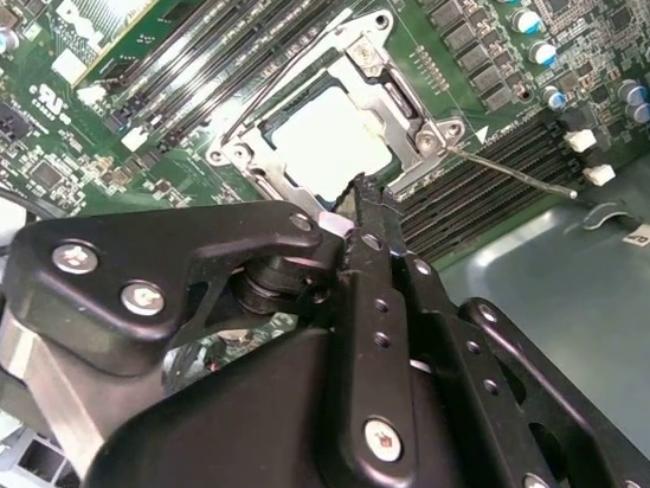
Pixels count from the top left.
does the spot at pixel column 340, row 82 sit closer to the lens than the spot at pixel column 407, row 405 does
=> Nope
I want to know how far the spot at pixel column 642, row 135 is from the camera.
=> I'd estimate 20.4cm.
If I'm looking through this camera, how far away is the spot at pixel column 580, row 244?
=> It's roughly 20.5cm from the lens.
